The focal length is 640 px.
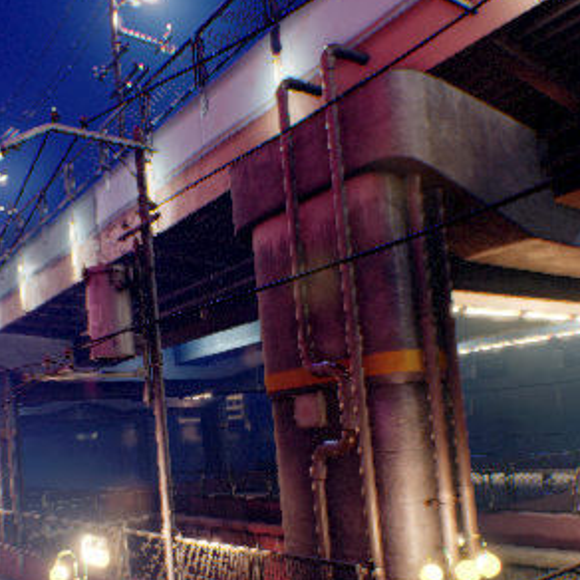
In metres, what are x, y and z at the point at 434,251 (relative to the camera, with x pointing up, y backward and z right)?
(0.51, -10.68, 2.21)

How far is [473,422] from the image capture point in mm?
60624

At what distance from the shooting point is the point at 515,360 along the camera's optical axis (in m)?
53.6

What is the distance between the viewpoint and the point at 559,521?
667 inches

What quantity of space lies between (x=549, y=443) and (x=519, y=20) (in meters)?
47.0

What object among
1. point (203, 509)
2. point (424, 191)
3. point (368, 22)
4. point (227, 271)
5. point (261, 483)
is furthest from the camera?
point (261, 483)

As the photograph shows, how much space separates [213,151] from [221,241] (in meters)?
3.11

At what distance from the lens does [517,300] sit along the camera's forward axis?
47.6ft

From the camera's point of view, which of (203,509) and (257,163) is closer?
(257,163)

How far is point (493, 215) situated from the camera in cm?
1143

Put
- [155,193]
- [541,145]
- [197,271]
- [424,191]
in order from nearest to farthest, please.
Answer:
[424,191] < [541,145] < [155,193] < [197,271]

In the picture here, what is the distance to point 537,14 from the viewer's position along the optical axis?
9.79 metres

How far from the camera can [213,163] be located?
14910mm

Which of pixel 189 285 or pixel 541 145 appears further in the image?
pixel 189 285

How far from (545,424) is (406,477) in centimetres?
4604

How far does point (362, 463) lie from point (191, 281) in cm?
1238

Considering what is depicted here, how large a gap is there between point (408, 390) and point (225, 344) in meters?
19.6

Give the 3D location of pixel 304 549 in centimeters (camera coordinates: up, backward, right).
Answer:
(-464, -1081, 26)

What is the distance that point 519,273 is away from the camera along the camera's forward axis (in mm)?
14424

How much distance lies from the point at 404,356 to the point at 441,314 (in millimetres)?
1045

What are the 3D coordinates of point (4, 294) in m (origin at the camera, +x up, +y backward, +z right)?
(-0.27, -25.68, -11.96)

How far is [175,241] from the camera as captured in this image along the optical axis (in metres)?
18.3

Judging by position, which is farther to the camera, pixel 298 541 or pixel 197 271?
pixel 197 271
